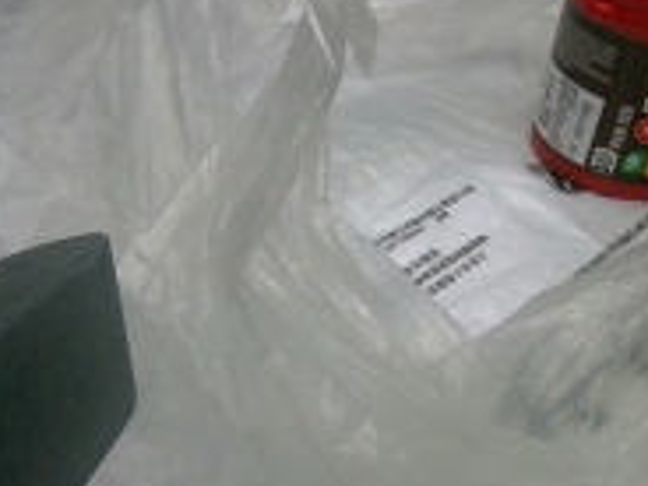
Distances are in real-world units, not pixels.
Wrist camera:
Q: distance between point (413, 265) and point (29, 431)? about 6.5 inches
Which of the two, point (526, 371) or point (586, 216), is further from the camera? point (586, 216)
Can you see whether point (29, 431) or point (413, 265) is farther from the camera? point (413, 265)
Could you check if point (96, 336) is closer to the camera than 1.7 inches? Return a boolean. false
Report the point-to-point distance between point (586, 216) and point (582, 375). about 4.7 inches
